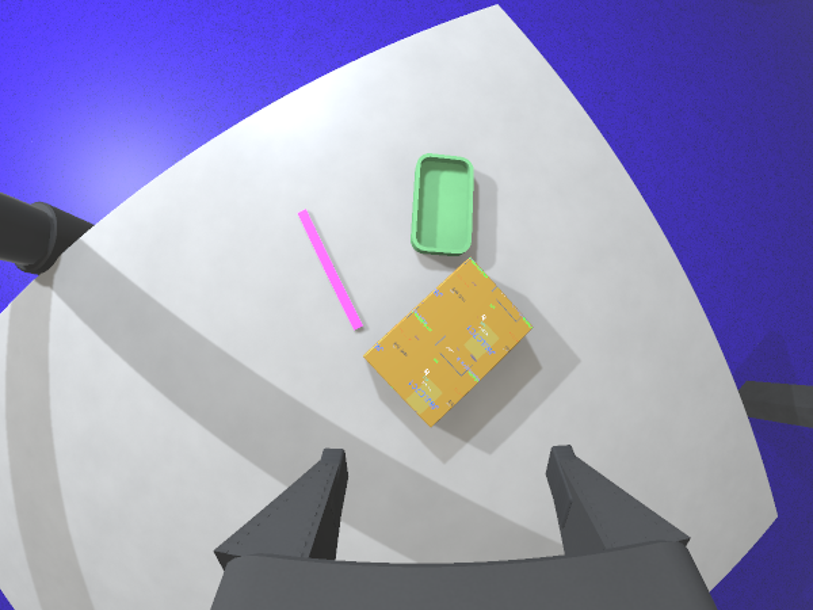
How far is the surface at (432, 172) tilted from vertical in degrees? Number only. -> 90
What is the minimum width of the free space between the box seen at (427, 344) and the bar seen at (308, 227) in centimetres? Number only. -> 2
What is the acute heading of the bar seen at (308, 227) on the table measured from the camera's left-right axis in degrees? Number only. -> 63
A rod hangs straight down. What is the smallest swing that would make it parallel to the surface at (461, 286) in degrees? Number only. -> 90
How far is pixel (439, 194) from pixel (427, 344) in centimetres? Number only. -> 16
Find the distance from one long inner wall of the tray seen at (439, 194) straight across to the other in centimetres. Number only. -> 5
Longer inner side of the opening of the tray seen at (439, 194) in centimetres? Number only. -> 10
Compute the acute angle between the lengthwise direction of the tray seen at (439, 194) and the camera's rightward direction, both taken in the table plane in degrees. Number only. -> 87
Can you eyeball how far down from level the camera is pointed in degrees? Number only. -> 84
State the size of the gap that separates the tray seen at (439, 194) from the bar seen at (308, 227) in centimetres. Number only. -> 8
